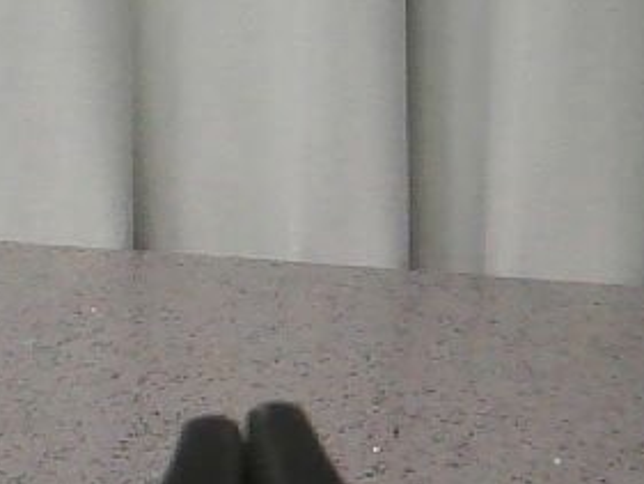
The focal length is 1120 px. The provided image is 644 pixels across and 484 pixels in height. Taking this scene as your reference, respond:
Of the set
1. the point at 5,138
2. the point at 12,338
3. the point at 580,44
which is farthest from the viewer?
the point at 5,138

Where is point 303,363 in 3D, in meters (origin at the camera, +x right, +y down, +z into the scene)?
(-0.009, 0.058, 0.538)

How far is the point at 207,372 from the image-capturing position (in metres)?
0.527

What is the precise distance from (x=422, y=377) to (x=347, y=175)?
153mm

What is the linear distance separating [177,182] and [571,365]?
26.5 cm

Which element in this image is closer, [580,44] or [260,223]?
[580,44]

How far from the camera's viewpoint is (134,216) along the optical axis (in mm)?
684

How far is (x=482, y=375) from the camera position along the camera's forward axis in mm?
534

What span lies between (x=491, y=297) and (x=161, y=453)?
0.771 ft

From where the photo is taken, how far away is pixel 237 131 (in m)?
0.662

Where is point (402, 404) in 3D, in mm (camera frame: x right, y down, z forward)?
(35, 72, 505)

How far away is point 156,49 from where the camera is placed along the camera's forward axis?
66.0 cm

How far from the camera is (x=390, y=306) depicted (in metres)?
0.605

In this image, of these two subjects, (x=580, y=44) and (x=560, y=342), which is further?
(x=580, y=44)

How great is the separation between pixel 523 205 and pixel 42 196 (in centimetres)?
28.3

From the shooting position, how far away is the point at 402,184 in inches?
25.50

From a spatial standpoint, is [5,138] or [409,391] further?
[5,138]

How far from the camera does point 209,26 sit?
649 mm

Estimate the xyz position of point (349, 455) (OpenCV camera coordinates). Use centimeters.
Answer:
(1.1, 8.6, 46.3)

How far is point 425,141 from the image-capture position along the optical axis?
65.1cm

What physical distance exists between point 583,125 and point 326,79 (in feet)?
0.466

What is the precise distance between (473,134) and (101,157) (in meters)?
0.217

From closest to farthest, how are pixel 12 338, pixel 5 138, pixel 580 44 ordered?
pixel 12 338
pixel 580 44
pixel 5 138
